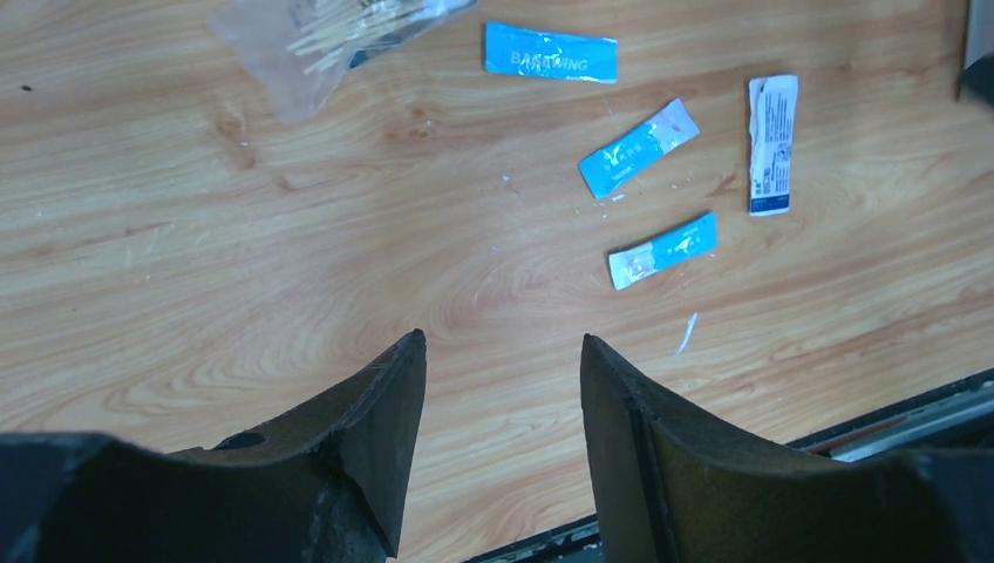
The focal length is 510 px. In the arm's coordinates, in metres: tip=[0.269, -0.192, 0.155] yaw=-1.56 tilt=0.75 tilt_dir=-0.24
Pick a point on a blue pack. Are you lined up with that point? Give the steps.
Blue pack: at (536, 53)
Spot straight below the gripper: (442, 273)
Offset right in the picture ≈ 0.049 m
Offset up in the picture ≈ 0.120 m
Picture right, in the arm's axes = (cos(yaw), sin(yaw)) = (cos(-1.56), sin(-1.56)) = (0.011, -1.000)
Picture up, in the arm's axes = (-sin(yaw), cos(yaw)) = (1.000, 0.011)
Move = offset right × picture right + offset up × picture up = 0.049 × (0.011, -1.000) + 0.120 × (1.000, 0.011) = (0.121, -0.048) m
Goal = tip + move = (0.269, -0.192) + (0.121, -0.048) = (0.390, -0.240) m
Length of the move = √(0.121² + (-0.048)²) = 0.130 m
Lined up (within 0.02 m)? 0.130 ≥ 0.02, so no
